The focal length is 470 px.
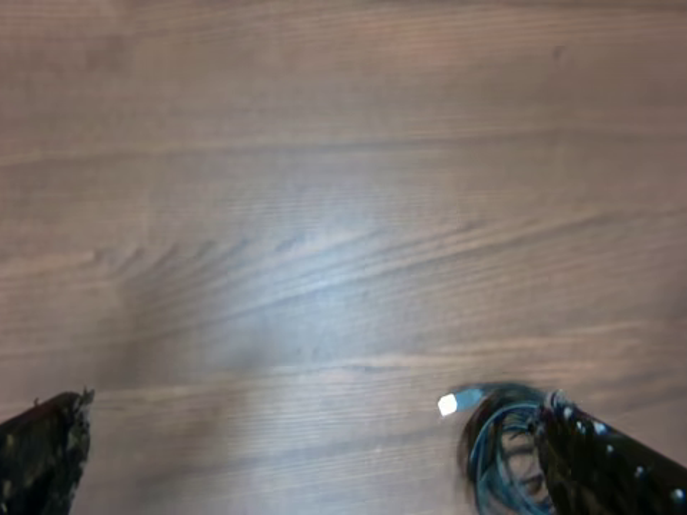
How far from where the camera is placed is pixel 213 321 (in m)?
0.41

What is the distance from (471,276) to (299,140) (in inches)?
8.62

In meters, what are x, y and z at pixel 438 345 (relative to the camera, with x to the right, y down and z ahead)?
(0.091, 0.085, 0.455)

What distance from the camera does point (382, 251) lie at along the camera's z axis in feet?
1.50

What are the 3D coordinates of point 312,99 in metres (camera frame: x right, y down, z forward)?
(-0.032, -0.160, 0.469)

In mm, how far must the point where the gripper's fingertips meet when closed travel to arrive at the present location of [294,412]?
338

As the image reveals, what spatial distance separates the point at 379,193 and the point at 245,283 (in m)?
0.16

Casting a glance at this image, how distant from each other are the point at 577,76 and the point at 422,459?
0.46 m

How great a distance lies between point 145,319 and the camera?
39.8 centimetres

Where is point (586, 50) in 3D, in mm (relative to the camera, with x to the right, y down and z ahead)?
(285, -243, 557)

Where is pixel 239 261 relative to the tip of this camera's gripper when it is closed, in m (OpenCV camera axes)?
(-0.090, -0.031, 0.330)

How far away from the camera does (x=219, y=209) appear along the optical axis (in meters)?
0.43

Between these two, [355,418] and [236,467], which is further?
[355,418]

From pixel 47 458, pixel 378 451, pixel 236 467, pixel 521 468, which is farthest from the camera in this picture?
pixel 521 468

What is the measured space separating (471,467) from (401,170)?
11.48 inches

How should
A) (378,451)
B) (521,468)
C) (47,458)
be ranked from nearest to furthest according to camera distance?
1. (47,458)
2. (378,451)
3. (521,468)

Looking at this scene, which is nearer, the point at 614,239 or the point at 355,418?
the point at 355,418

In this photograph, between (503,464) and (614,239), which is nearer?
(503,464)

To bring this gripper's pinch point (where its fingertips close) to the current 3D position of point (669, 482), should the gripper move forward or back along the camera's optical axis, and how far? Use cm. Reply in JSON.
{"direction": "back", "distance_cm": 3.0}

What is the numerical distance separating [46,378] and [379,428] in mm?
292

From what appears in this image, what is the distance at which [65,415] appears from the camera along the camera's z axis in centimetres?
8.5

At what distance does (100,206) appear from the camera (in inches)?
15.93

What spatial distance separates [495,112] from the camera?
1.688ft

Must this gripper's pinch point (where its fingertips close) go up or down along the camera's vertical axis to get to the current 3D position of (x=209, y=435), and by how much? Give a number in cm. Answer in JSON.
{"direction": "down", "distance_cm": 12.0}

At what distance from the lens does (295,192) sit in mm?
448

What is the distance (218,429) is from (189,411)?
3.0 cm

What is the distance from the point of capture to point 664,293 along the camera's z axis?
525 mm
